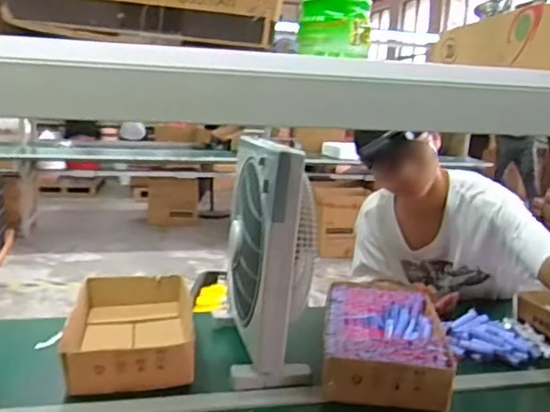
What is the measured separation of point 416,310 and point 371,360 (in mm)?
340

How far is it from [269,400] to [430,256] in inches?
23.51

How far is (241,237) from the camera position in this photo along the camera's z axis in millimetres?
1052

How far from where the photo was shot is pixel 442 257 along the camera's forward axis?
1.363 m

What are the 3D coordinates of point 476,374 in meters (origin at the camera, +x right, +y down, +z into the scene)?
(0.402, 0.337, 1.136)

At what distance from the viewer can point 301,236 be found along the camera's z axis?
1.001m

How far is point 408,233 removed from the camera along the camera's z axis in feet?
4.600

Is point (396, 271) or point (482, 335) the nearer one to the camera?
point (482, 335)

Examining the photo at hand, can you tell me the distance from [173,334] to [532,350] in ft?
2.427

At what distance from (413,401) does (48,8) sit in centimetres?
79.4

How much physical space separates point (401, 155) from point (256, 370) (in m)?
0.542

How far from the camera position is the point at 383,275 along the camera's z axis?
1540 millimetres

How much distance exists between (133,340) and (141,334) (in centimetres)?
4.1

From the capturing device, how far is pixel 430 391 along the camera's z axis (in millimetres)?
917

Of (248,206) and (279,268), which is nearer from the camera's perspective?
(279,268)

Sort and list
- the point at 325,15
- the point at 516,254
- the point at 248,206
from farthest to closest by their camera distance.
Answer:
1. the point at 516,254
2. the point at 248,206
3. the point at 325,15

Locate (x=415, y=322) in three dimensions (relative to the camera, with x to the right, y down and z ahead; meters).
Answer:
(0.296, 0.247, 1.200)

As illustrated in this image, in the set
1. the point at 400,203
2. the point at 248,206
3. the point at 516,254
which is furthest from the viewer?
the point at 400,203

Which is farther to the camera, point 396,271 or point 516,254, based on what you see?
point 396,271

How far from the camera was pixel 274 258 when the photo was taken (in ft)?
3.049

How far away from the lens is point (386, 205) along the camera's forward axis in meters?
1.425

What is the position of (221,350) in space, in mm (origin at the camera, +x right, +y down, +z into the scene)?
(-116, 314, 1229)

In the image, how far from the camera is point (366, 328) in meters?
1.105
